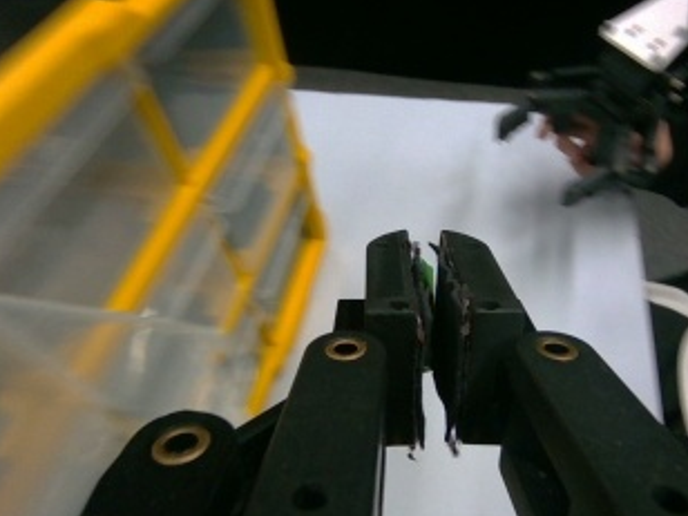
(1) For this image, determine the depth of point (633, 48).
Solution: approx. 356 millimetres
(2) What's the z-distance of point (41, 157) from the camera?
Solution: approx. 178 millimetres
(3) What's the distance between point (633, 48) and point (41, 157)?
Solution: approx. 395 millimetres
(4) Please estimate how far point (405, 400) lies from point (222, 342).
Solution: approx. 257 millimetres
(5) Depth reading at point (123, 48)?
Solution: approx. 203 millimetres
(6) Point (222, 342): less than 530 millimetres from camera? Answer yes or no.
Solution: yes
